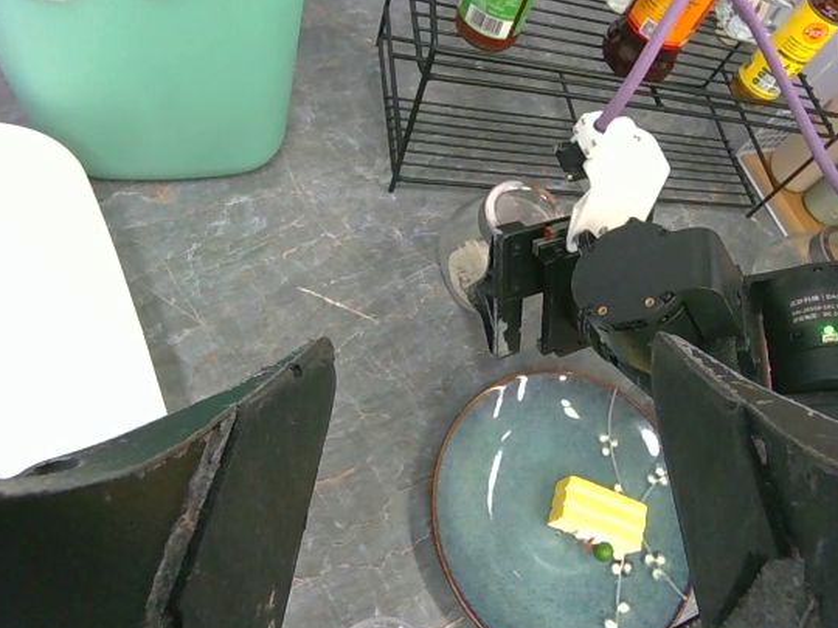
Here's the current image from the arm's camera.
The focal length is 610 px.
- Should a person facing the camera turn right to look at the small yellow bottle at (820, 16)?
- No.
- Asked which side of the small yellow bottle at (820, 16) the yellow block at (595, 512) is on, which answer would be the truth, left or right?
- Left.
